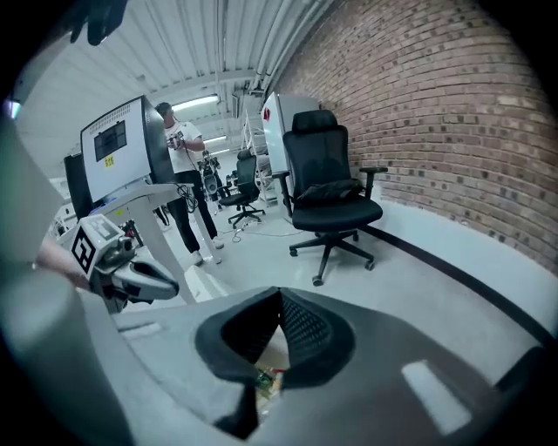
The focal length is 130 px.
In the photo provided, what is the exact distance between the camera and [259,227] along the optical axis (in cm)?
178.4

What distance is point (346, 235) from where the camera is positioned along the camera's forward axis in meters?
1.05

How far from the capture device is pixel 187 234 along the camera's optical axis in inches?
45.78

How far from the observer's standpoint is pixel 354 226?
0.62 m

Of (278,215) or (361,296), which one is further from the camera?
(278,215)

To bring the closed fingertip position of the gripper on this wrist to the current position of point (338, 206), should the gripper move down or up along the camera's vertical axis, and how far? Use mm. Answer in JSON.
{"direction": "up", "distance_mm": 159}

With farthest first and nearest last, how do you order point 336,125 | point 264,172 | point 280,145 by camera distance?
point 264,172 → point 280,145 → point 336,125

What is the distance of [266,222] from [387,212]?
58.56 inches

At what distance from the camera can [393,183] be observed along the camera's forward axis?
83.8 cm

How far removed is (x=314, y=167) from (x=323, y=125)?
35.8 cm

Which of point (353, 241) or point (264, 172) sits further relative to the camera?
point (264, 172)

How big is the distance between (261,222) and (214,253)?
0.92 meters

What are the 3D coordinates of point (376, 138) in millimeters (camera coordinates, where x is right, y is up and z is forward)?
(785, 703, 833)

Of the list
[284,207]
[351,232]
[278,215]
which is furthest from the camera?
[278,215]

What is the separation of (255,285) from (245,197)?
4.388 feet

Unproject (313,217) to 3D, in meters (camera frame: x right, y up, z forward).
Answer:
(0.174, 0.031, 0.688)

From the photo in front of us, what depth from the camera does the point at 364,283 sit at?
70.6 cm

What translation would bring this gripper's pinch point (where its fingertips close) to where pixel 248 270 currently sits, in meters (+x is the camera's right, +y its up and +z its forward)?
(-0.264, -0.339, 0.935)

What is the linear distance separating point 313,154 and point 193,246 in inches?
55.60

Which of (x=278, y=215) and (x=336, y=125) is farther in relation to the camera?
(x=278, y=215)

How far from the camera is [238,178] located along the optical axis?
2087mm

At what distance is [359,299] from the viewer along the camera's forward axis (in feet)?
2.05

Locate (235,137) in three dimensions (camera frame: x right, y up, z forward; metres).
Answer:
(-1.710, 3.281, 4.360)

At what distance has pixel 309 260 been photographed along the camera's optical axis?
1.03 metres

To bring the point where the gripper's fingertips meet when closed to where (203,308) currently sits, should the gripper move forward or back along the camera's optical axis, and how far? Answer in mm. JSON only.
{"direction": "back", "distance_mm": 45}

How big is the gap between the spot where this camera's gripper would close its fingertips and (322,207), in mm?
742

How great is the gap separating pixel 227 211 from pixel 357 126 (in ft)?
9.29
